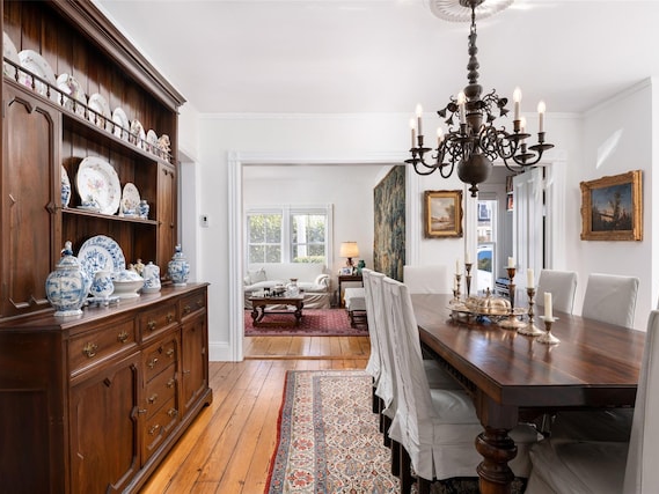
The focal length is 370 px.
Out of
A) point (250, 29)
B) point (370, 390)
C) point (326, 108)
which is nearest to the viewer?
point (250, 29)

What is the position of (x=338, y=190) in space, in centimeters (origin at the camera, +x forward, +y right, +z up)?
(784, 19, 119)

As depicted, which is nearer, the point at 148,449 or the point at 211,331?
the point at 148,449

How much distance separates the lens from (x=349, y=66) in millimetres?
2835

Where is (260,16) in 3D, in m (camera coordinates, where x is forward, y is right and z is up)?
(2.19, -0.41, 1.36)

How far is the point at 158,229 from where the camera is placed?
2499mm

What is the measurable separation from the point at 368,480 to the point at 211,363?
241 centimetres

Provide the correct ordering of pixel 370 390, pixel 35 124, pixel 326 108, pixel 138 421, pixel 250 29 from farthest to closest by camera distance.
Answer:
pixel 326 108
pixel 370 390
pixel 250 29
pixel 138 421
pixel 35 124

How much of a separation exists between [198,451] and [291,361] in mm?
1747

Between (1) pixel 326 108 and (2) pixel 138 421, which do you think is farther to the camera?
(1) pixel 326 108

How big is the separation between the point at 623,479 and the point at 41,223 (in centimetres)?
219

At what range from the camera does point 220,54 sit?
263 cm

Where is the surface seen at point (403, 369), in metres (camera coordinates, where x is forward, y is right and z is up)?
(1.61, 0.32, -0.52)

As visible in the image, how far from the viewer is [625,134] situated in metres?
3.48

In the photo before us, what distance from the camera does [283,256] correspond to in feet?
25.7

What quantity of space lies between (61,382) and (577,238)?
14.9 feet

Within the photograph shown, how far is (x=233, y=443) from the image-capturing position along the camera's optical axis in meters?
2.27

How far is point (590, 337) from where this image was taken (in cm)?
174

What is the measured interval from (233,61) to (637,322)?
4030mm

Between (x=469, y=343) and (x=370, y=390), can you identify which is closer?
(x=469, y=343)

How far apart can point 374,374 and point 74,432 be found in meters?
1.72

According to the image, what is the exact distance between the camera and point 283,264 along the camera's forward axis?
7.59 meters

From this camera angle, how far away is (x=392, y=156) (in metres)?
3.92
